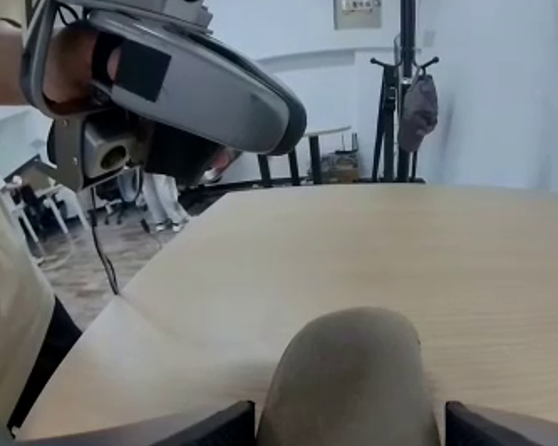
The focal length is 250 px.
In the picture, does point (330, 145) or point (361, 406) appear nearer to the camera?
point (361, 406)

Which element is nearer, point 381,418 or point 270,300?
point 381,418

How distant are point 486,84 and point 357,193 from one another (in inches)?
63.75

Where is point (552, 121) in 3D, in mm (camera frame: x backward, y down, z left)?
(-669, -500, -1053)

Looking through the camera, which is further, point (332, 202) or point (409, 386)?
point (332, 202)

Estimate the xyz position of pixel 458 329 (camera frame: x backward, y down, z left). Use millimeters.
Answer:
(-149, 77, -134)

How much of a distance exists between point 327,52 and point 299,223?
10.448 feet

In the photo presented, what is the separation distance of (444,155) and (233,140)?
8.378 ft

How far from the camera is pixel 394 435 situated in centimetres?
5.4

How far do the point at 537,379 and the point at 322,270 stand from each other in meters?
0.211

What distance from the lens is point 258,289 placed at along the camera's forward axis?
250mm

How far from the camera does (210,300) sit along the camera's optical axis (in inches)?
9.82

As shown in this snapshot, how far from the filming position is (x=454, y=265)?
216mm

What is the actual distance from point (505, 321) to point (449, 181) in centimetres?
224.7

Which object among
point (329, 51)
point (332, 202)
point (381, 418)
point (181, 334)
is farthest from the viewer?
point (329, 51)

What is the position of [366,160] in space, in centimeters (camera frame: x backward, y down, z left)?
(-308.7, -81.4, -104.9)

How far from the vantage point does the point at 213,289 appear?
0.871 ft

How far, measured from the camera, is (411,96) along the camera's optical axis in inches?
33.79

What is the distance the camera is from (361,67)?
276.8 centimetres

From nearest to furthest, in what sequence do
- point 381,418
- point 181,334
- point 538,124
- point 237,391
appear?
point 381,418 → point 237,391 → point 181,334 → point 538,124

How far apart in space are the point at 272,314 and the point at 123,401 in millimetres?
140

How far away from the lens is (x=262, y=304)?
228mm

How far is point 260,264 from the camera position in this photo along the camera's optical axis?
0.292 metres
